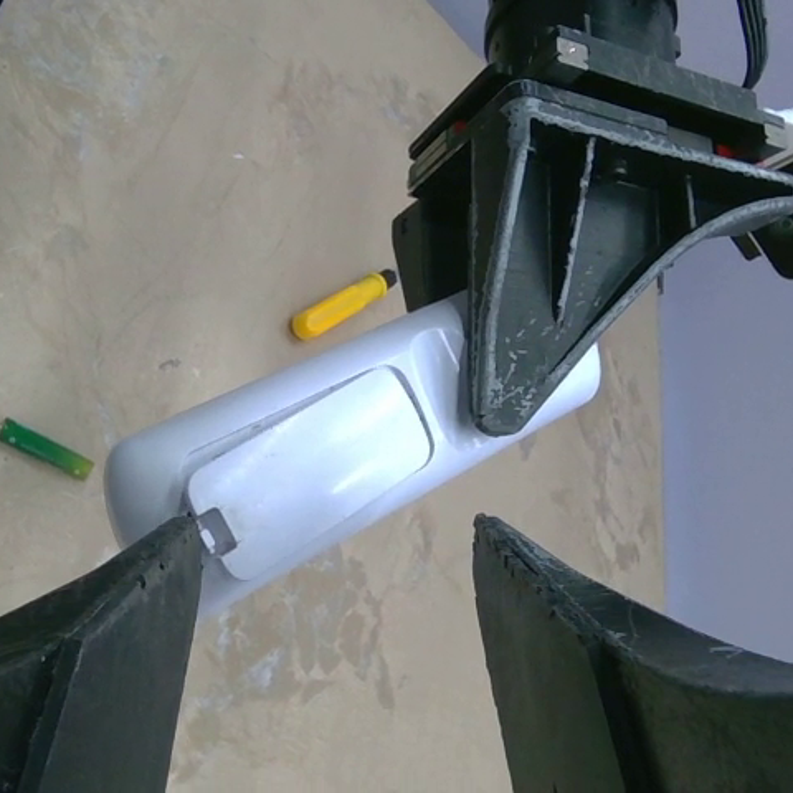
how far ahead of the gripper tips is the battery along its axis
Answer: Roughly 11.8 cm
how much left or right till im lined up with the battery
Answer: Left 13.1 cm
